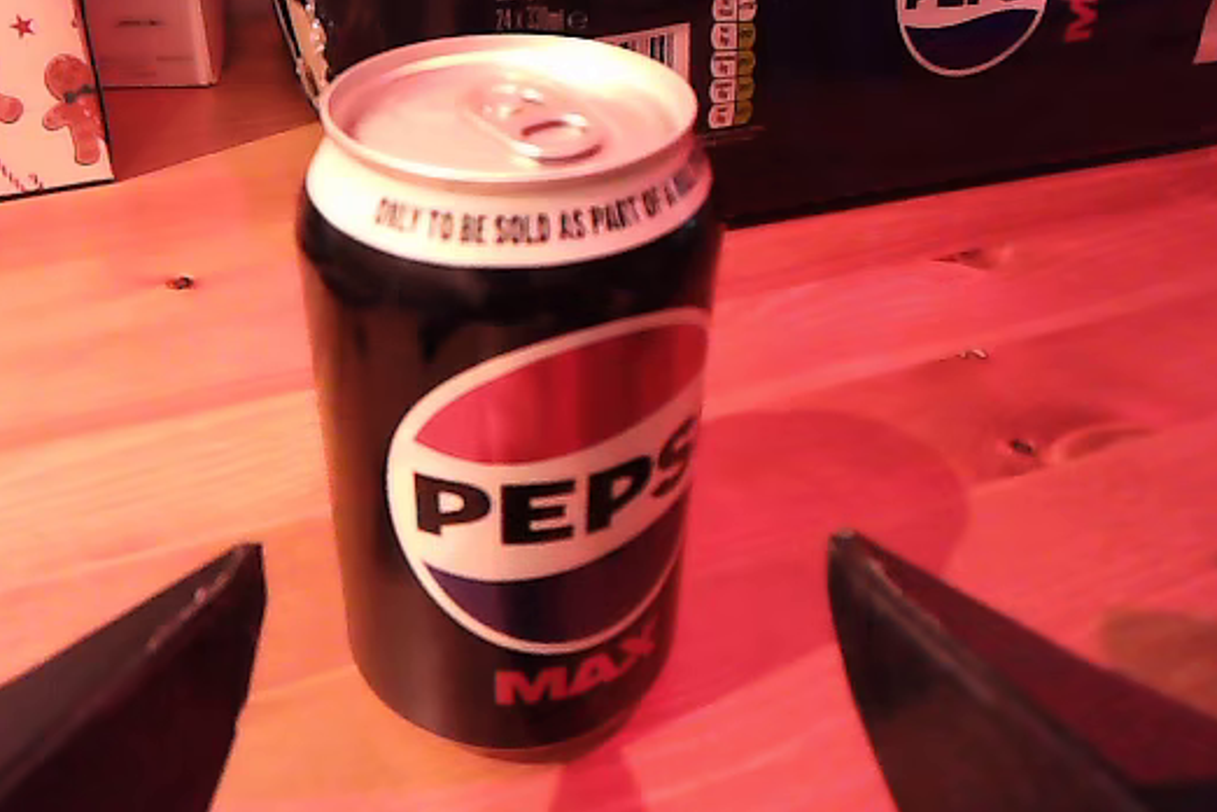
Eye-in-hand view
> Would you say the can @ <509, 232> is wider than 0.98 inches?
Yes.
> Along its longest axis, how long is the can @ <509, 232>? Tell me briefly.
I'd say 4.7 inches.
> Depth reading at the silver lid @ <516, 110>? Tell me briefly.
Approximately 6.0 inches.
